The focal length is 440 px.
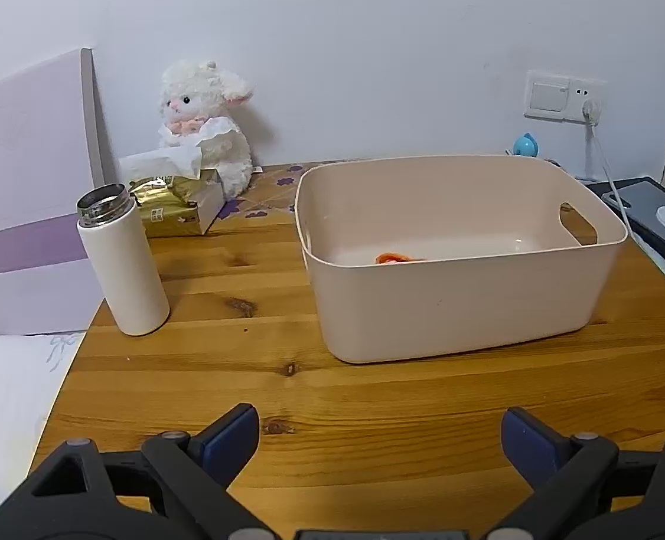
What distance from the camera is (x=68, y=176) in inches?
27.38

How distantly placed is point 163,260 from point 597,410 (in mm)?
543

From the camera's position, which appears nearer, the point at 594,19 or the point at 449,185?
the point at 449,185

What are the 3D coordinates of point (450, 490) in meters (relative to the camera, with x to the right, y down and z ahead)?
(0.084, 0.161, 0.286)

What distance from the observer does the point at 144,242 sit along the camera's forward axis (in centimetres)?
41.8

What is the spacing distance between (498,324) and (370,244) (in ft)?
0.696

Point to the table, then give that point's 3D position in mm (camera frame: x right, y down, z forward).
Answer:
(381, 382), at (43, 98, 377)

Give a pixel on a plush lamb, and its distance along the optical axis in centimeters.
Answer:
(207, 122), 64.2 centimeters

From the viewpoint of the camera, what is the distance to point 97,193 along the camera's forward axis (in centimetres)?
39.1

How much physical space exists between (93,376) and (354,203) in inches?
13.63

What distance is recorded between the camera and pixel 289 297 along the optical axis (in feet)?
1.593

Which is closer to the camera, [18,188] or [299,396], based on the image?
[299,396]

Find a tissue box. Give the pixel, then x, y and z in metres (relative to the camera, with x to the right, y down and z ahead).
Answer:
(186,199), at (-0.206, -0.101, 0.595)

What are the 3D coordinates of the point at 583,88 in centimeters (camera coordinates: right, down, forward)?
(47.8, -36.9, 71.1)

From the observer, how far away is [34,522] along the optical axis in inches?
2.11

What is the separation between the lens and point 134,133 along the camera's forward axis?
75.5 centimetres

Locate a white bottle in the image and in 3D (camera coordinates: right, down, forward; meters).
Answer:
(123, 264), at (-0.206, -0.009, 0.400)

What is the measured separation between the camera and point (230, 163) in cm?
68.6

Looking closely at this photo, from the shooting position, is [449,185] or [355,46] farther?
[355,46]

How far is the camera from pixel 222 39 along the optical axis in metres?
0.669

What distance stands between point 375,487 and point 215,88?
23.59 inches
